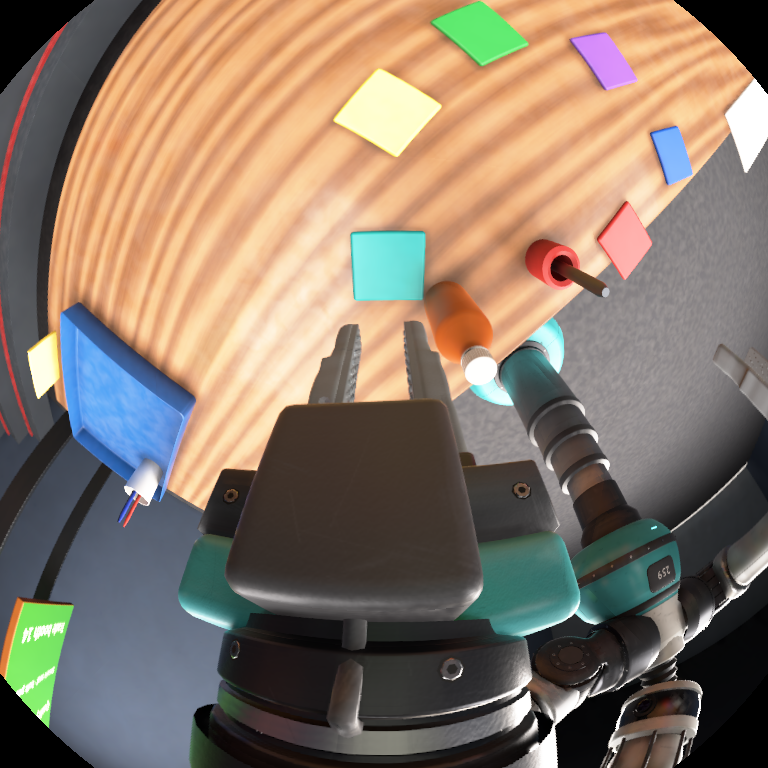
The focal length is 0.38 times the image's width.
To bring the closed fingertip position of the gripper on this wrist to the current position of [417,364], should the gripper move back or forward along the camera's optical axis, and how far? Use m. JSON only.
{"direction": "back", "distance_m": 0.045}

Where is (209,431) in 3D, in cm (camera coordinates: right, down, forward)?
(-36.0, 9.8, 51.8)

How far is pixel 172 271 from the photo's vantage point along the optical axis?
1.081ft

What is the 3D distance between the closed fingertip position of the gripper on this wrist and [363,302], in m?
0.218

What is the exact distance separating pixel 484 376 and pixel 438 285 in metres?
0.159

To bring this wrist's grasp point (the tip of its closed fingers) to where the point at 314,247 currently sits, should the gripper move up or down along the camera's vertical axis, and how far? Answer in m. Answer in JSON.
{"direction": "up", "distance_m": 0.141}

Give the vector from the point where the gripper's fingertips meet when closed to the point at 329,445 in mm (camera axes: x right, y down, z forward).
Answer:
(-7, 38, -123)

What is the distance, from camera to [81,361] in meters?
0.413

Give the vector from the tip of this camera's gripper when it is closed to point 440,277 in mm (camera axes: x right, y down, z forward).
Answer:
(73, -107, 180)

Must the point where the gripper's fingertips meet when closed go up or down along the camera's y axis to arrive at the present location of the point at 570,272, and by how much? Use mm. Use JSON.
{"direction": "up", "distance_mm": 94}

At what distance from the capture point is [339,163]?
264 mm

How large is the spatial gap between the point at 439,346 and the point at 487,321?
53 millimetres

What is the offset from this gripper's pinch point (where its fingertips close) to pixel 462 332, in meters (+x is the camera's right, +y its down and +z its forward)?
(0.072, -0.018, 0.085)

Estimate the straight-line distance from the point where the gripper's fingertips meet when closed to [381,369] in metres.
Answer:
0.262

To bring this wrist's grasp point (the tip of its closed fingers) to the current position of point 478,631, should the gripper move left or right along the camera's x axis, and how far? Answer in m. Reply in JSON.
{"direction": "right", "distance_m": 0.016}

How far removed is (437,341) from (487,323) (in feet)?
0.171

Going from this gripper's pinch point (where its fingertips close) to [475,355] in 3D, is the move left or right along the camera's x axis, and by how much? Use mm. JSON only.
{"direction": "right", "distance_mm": 74}

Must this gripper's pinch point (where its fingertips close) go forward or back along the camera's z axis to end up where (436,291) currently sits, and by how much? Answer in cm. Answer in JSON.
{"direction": "forward", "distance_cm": 16.0}

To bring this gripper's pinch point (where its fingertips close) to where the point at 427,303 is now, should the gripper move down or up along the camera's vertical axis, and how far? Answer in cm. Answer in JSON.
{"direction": "up", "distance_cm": 6.8}

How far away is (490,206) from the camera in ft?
0.949
